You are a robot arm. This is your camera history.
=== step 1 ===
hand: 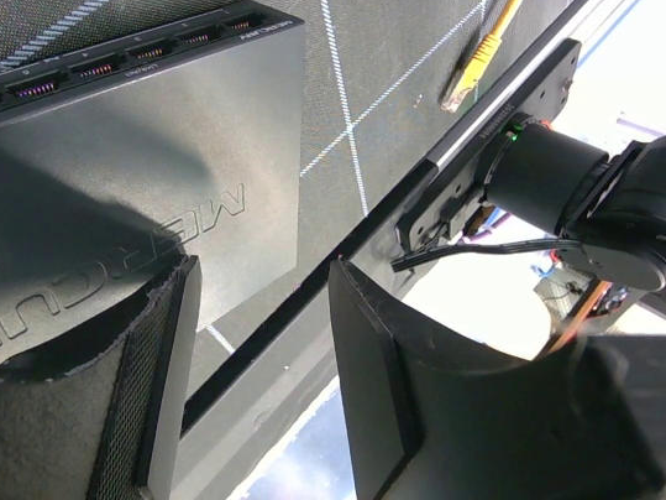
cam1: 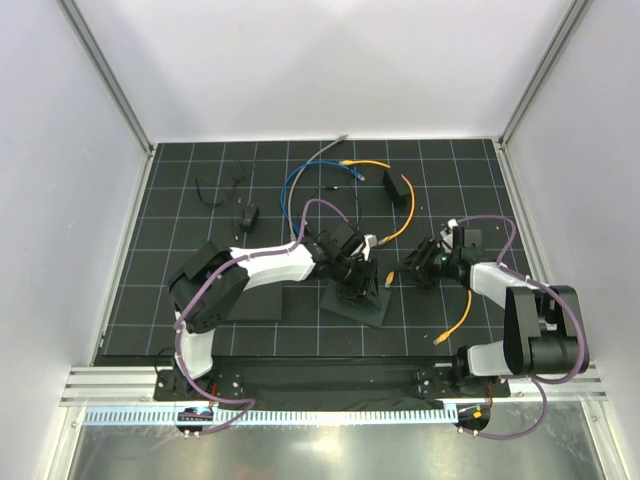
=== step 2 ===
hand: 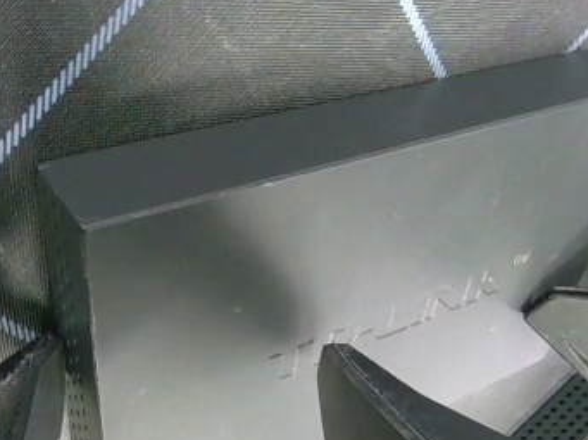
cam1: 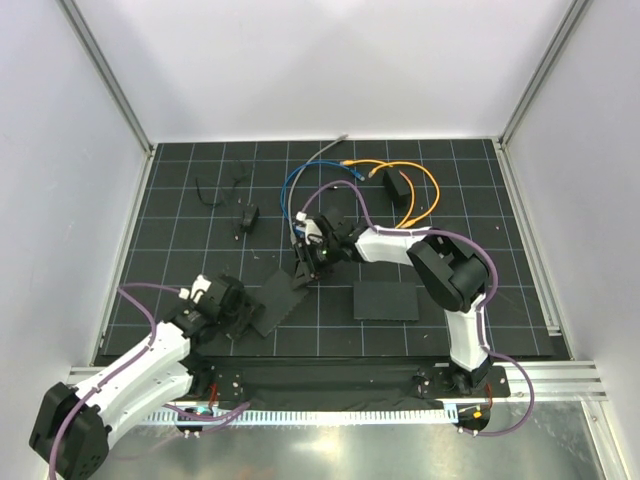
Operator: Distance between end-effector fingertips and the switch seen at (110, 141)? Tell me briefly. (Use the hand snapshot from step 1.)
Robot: From the fingertips, the distance to the switch seen at (110, 141) comes to 2.4 inches.
